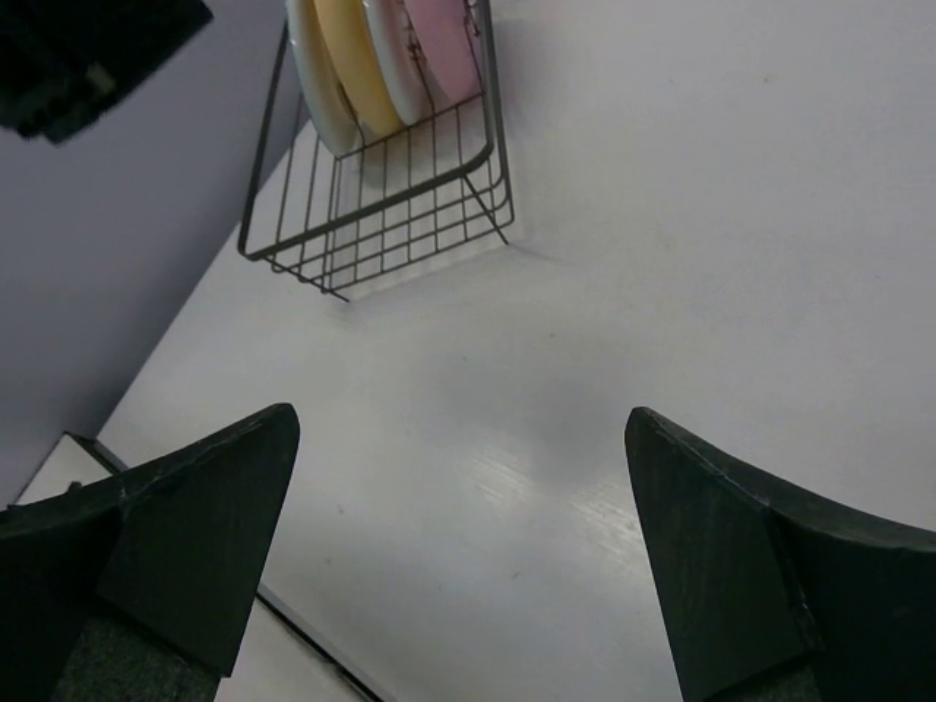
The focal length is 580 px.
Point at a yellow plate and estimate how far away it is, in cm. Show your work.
Location: (337, 29)
Endpoints: (336, 72), (377, 59)
Apparent size = √((377 − 336)² + (72 − 59)²) = 43 px
Physical size ≈ 4.0 cm
Distance = focal length × physical size ÷ apparent size = 580 × 4.0 ÷ 43 = 54.0 cm
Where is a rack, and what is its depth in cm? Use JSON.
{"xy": [348, 220], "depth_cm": 47.4}
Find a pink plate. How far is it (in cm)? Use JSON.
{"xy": [459, 69], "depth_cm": 55.7}
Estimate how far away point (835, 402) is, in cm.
34.2
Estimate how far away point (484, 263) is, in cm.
51.9
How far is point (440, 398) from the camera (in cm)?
47.4
